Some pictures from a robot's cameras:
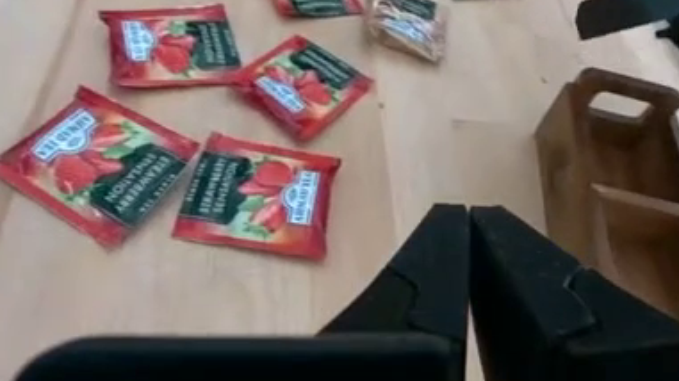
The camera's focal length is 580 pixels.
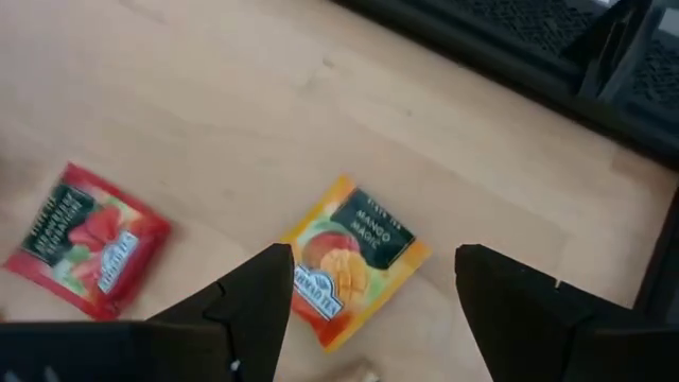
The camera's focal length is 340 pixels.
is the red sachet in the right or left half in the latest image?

left

